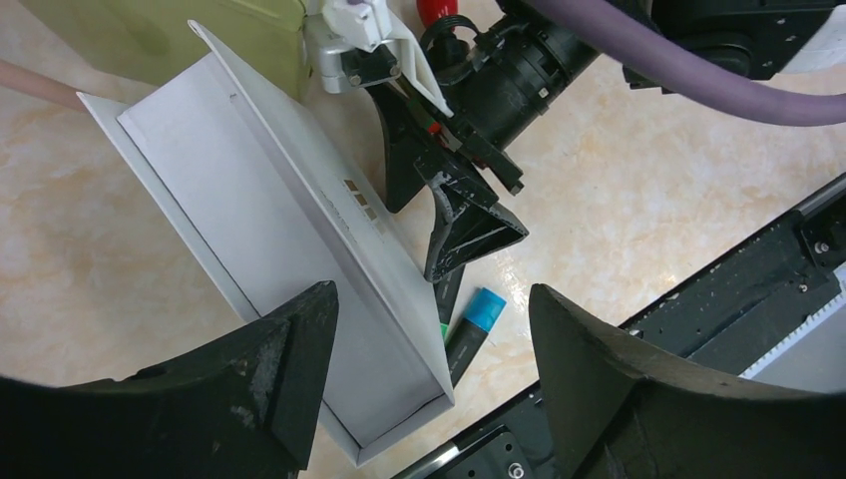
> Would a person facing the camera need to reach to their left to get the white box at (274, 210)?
no
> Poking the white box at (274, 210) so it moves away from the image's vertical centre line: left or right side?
right
